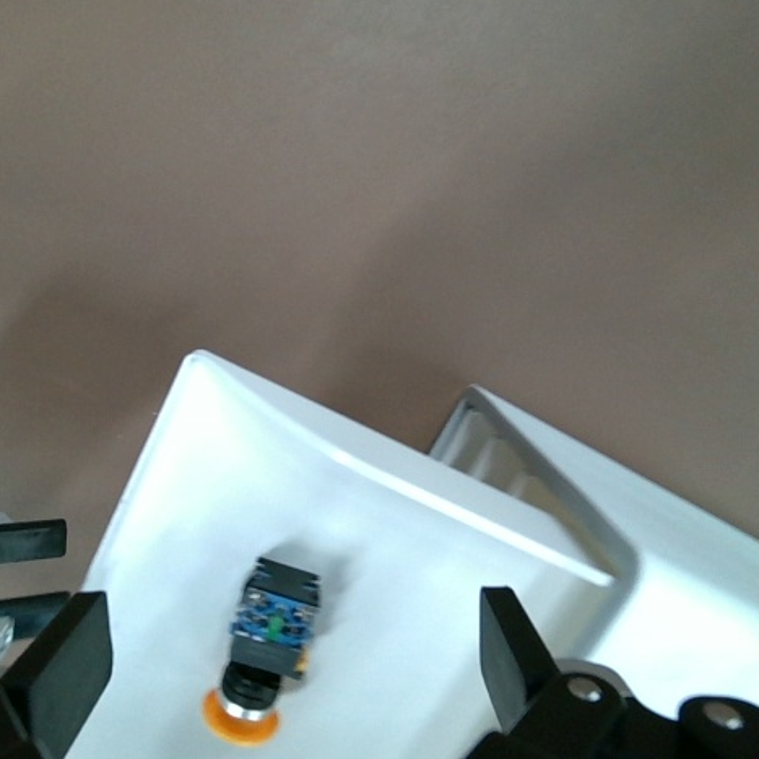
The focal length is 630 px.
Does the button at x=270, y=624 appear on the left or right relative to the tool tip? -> Left.
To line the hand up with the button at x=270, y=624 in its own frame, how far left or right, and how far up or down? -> Left 0.7 in and down 2.7 in.
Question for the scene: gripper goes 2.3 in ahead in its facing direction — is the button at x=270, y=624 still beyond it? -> Yes.
